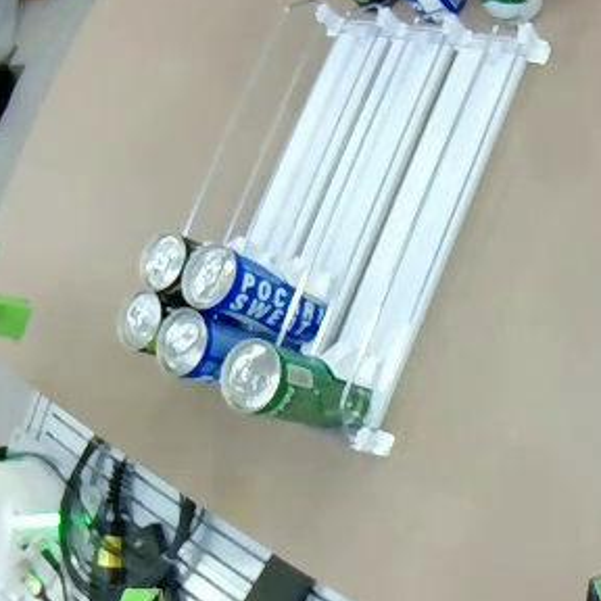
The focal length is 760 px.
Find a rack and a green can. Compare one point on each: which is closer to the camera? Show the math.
Rack: pixel (357, 215), depth ≈ 66.8 cm
Green can: pixel (263, 378), depth ≈ 51.3 cm
Depths: 51.3 < 66.8
Closer to the camera: green can
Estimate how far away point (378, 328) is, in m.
0.636
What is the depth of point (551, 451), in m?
0.557
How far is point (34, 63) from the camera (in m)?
2.670
